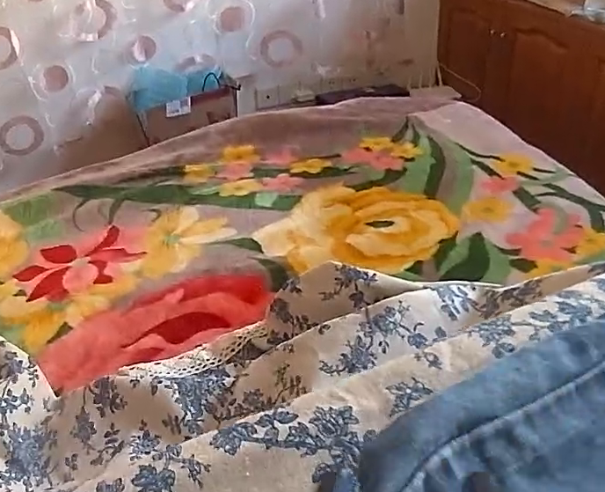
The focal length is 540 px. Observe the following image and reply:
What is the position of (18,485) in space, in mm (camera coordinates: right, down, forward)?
(-294, 214, 451)

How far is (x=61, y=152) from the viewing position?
167.1 cm

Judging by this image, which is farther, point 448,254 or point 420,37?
point 420,37

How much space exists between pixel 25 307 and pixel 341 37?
1.448m

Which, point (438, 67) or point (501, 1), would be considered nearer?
point (501, 1)

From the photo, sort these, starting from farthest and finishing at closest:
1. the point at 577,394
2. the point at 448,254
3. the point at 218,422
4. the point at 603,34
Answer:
the point at 603,34 → the point at 448,254 → the point at 218,422 → the point at 577,394

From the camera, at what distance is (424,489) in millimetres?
134

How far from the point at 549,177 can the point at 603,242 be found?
0.739ft

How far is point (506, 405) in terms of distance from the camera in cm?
16.2

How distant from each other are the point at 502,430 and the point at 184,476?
12.5 cm

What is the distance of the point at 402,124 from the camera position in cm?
117.6

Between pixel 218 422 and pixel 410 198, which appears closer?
pixel 218 422

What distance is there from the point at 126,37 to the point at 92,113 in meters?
0.261

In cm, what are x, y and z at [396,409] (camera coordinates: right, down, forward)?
(3.9, 6.9, 22.0)

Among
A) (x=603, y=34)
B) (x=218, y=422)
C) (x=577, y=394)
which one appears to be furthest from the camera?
(x=603, y=34)

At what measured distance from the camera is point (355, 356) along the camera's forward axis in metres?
0.444

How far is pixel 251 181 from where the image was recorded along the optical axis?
999 millimetres

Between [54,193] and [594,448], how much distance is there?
3.469 ft

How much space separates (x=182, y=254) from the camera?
82.1 cm

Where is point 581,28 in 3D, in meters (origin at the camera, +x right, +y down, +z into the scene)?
(0.749, -0.666, 1.331)

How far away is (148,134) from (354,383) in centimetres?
147.0

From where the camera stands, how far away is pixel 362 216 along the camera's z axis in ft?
2.853

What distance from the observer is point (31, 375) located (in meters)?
0.558
